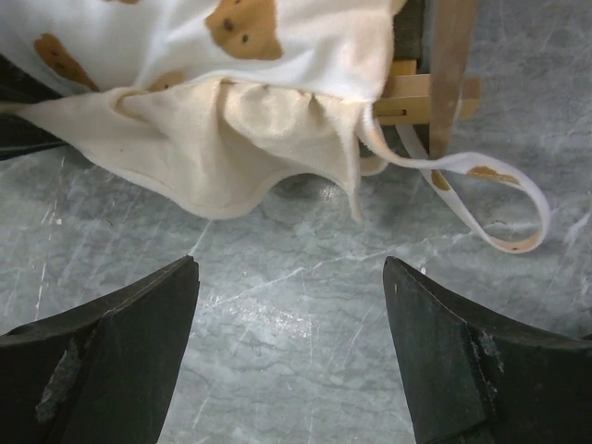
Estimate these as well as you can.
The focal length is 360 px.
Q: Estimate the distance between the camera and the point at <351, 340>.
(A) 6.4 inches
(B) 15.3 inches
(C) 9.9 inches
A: (C) 9.9 inches
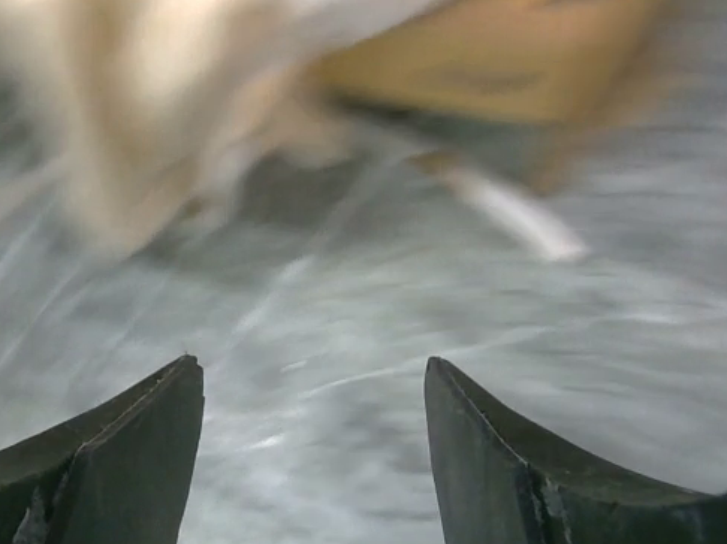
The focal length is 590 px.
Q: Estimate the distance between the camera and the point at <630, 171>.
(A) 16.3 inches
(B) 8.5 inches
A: (B) 8.5 inches
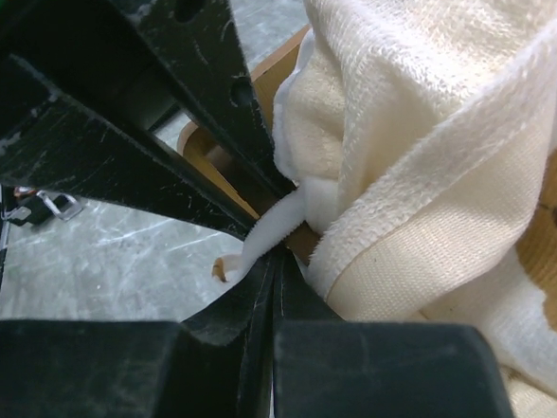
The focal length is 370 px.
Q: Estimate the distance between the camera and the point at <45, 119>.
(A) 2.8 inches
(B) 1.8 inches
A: (A) 2.8 inches
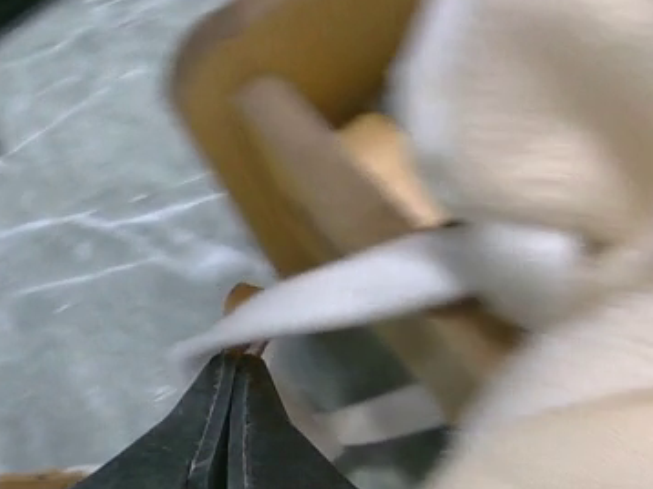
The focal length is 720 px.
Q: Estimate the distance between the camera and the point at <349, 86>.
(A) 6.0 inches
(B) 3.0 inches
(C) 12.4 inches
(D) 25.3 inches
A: (A) 6.0 inches
